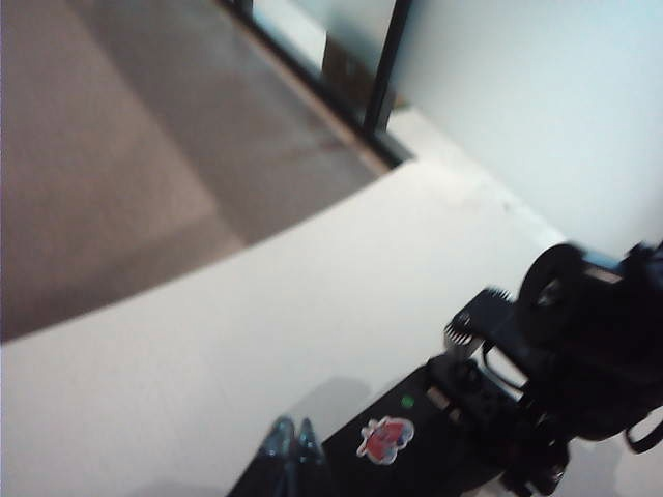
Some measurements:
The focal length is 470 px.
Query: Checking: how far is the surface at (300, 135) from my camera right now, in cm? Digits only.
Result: 189.9
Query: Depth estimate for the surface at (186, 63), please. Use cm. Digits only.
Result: 205.9
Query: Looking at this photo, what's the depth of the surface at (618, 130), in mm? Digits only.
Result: 1182
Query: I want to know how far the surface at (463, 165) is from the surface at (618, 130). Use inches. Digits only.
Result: 23.6
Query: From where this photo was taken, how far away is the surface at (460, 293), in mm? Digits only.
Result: 527
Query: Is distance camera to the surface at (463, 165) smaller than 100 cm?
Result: no
